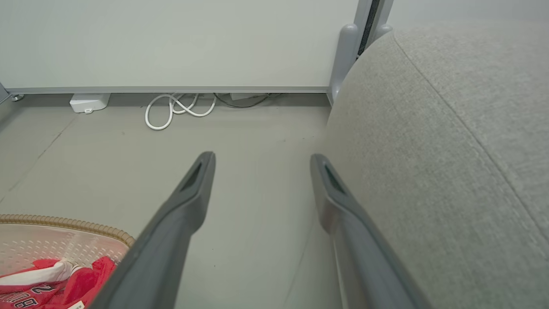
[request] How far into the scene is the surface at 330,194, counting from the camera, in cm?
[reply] 8.1cm, roughly.
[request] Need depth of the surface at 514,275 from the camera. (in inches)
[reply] I'd say 4.2in.
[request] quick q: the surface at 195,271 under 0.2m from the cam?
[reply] no
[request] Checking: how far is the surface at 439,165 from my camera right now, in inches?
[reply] 6.2in, roughly.
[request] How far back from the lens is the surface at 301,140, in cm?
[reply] The camera is 61.8cm from the surface at 301,140.
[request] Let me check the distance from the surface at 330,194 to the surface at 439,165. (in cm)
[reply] Roughly 11.6cm in a straight line.
